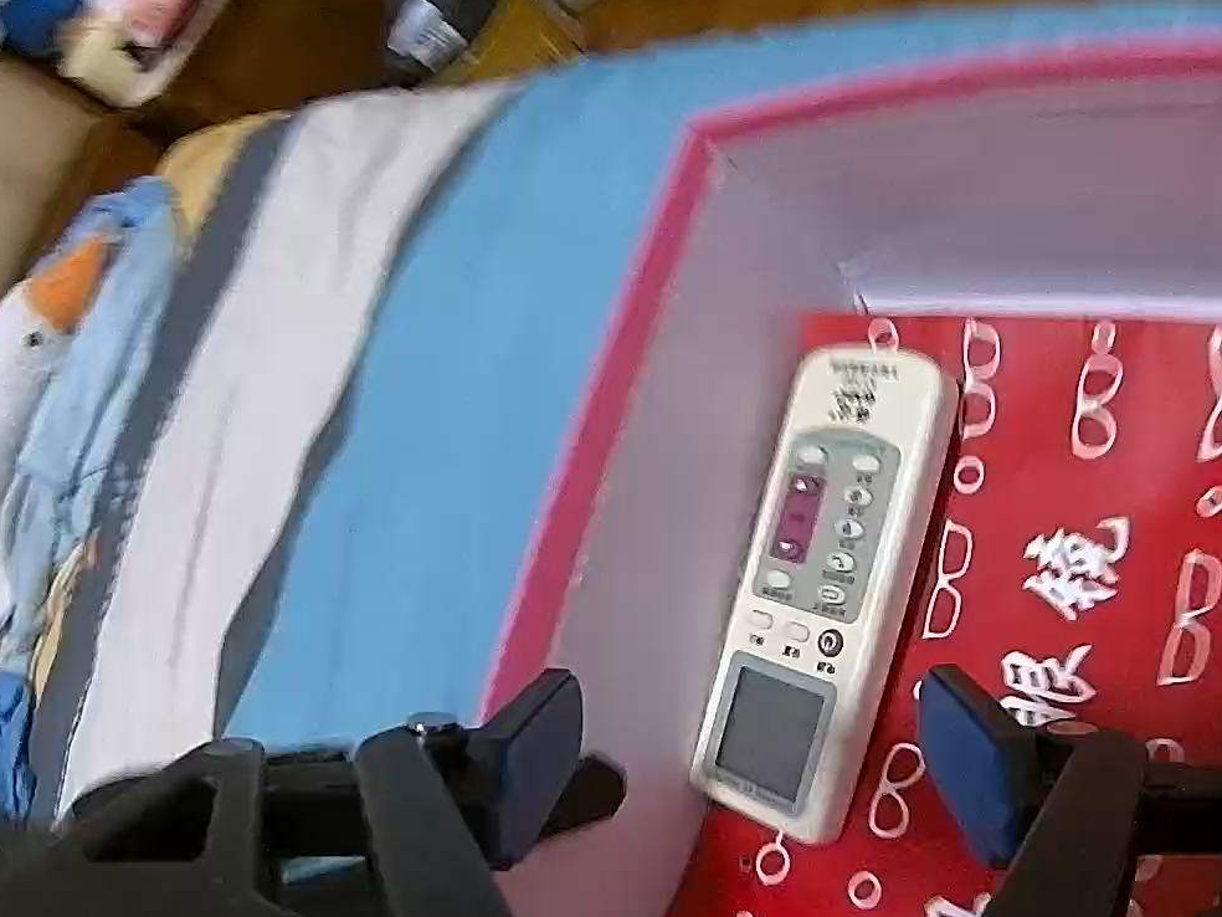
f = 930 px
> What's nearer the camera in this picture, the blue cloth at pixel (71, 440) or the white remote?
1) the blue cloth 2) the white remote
2
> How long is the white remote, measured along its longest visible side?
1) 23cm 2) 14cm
2
